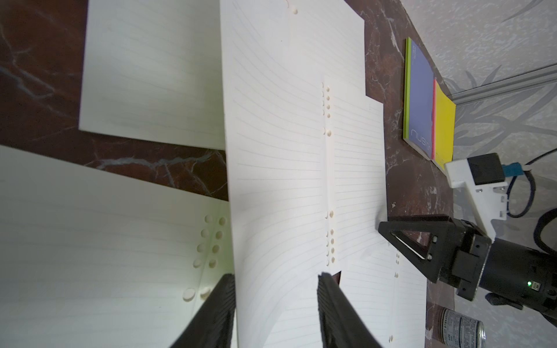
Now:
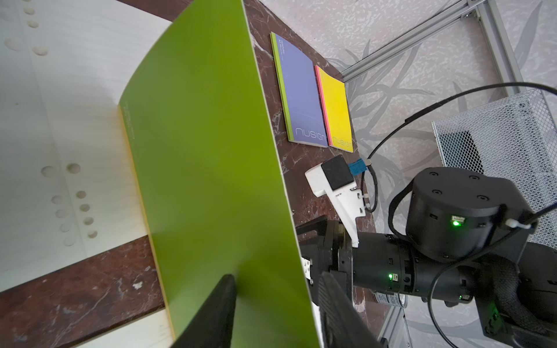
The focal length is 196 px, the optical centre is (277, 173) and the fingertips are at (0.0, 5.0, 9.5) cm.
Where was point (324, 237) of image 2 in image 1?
[453, 223]
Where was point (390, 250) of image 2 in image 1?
[534, 260]
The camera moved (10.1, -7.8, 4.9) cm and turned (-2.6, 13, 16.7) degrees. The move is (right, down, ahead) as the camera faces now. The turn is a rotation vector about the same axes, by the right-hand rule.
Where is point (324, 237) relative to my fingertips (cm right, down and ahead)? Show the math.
In image 1: (453, 223)
Lens distortion: small
Without the rotation = (453, 223) rotated by (2.6, -13, -16.7) degrees = (389, 168)
Shift in y = 168 - 237 = -69 px
Pixels from centre = 168 - 173 = -5 px
Depth = (focal length * move down - pixels from centre * move ahead) / shift = (196 * (-7.8) - (-5) * 4.9) / (-69) = (-1528.8 - (-24.5)) / (-69) = -1504.3 / (-69) = 21.8 cm
Right of the camera ≈ 5.3 cm
Down from the camera ≈ 6.8 cm
Offset = (right, down, depth) - fingertips = (5.3, 6.8, 21.8) - (0.0, 5.0, 9.5) = (5.3, 1.8, 12.3) cm
Between the fingers? no
